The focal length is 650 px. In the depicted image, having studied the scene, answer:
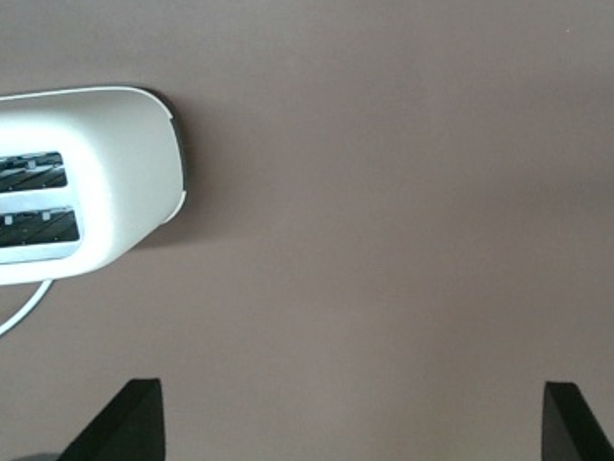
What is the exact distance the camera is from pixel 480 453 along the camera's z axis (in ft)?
2.281

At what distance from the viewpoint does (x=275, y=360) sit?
693 millimetres

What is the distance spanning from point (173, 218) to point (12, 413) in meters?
0.293

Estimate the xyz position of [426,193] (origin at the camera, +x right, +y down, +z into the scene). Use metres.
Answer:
(0.116, -0.035, 0.616)

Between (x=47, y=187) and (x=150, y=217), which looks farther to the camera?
(x=150, y=217)

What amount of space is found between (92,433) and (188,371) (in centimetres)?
59.3

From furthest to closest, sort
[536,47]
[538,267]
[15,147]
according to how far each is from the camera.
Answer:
[538,267], [536,47], [15,147]

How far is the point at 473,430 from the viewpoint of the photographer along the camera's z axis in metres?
0.688

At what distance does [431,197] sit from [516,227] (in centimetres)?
8.9

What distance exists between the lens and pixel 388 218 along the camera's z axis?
629 mm

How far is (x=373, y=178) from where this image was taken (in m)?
0.619

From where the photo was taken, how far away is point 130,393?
0.150m

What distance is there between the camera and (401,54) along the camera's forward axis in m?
0.578

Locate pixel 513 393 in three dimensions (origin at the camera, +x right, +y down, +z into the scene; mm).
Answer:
(217, 171, 669)

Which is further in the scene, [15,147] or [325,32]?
[325,32]

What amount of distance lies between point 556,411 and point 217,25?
0.528 meters

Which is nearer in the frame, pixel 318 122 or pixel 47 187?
pixel 47 187

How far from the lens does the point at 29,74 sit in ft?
2.084

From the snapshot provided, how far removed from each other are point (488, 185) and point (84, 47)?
1.320ft

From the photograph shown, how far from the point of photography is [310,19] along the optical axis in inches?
22.88

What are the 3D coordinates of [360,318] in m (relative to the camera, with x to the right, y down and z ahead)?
(0.056, 0.089, 0.666)

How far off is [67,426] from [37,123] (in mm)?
402

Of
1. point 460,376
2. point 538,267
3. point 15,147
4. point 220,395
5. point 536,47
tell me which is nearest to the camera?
point 15,147
